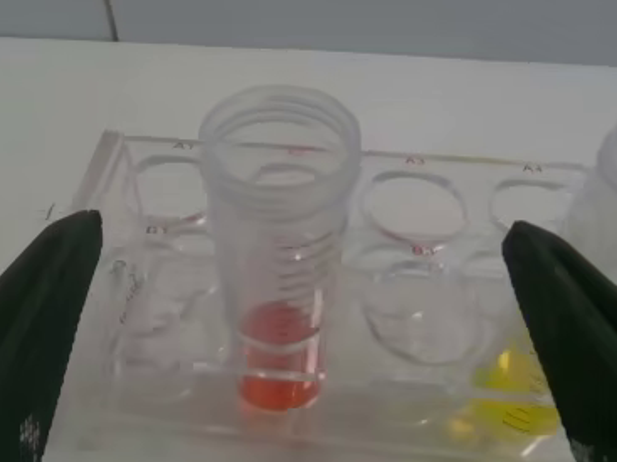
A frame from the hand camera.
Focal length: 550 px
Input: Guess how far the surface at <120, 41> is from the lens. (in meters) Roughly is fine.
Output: 0.34 m from the camera.
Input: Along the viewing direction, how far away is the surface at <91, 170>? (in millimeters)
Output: I'd say 258 mm.
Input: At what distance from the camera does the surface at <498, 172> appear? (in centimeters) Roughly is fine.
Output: Depth: 28 cm.
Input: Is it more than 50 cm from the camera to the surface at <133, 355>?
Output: No.
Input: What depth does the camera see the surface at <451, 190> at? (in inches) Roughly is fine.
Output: Around 11 in.
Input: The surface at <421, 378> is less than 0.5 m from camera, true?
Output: Yes.
